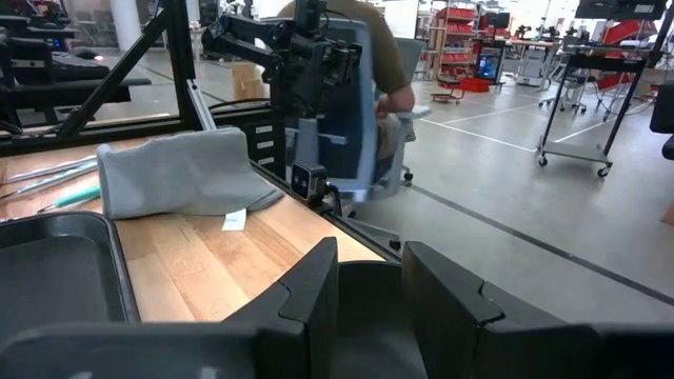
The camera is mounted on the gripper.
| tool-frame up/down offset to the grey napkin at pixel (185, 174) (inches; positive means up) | -3 |
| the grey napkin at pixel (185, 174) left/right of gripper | left |
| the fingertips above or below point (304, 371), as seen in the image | above |
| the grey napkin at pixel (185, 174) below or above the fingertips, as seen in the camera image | above |
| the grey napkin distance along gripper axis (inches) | 12 |
